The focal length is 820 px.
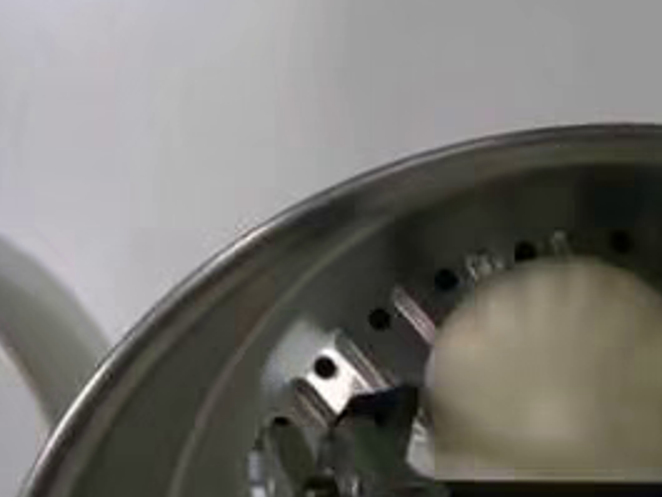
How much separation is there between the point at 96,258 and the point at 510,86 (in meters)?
0.22

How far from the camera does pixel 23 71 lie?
0.45m

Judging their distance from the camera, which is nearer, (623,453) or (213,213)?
(623,453)

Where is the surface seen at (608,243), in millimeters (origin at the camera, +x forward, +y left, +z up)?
(226, -80, 1)

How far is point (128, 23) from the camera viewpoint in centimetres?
42.9

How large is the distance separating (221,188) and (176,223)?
0.03 metres

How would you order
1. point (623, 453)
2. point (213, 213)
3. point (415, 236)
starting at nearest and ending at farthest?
point (623, 453)
point (415, 236)
point (213, 213)

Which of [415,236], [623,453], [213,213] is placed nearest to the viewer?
[623,453]

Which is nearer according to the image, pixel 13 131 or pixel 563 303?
pixel 563 303

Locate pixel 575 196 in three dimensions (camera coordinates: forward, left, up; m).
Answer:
(0.225, -0.070, 0.015)

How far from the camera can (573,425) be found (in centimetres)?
21.8

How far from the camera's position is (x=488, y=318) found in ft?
0.77

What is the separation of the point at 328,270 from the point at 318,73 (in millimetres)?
177

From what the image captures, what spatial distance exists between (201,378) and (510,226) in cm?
9.8

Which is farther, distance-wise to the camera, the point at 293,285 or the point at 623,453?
the point at 293,285

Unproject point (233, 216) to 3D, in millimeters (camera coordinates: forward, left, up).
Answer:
(420, 44, 16)

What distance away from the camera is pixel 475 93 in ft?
1.24

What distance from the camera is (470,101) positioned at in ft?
1.24

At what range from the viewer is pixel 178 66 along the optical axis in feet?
1.39

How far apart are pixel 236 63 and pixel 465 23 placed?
0.373 ft

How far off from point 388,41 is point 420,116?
3.9cm

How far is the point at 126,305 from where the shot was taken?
17.40 inches

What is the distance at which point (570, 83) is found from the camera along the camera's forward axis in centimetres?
36.4
